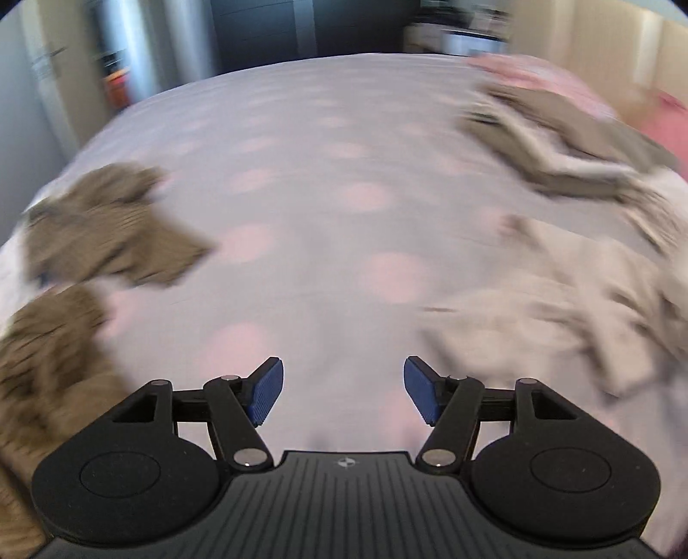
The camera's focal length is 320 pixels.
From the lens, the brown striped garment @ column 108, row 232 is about 354 millimeters away.
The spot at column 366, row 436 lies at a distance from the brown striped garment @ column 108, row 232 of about 417 millimeters.
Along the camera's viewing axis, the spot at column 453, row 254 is 347 millimeters out.
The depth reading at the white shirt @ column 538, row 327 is 246 millimeters.
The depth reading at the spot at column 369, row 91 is 752 millimeters.
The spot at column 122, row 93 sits 2469 millimeters from the camera.
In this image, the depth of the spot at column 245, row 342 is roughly 284 millimeters.
